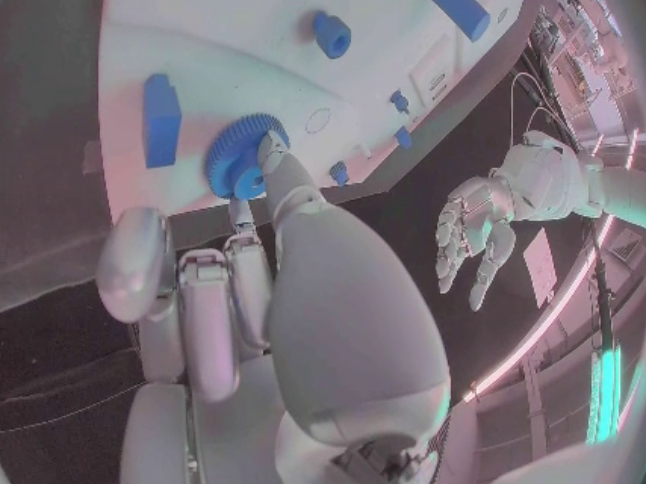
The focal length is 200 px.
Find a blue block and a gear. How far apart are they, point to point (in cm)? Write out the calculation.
Blue block: at (162, 120), depth ≈ 5.7 cm
Gear: at (241, 155), depth ≈ 11.9 cm
Offset across the image ≈ 1.3 cm
Depth offset = 11.9 - 5.7 = 6.2 cm
Distance = sqrt(offset across the image^2 + depth offset^2) = sqrt(1.3^2 + 6.2^2) = 6.3 cm
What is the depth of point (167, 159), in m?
0.069
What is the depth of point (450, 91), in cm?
26.1
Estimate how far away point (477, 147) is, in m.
0.588
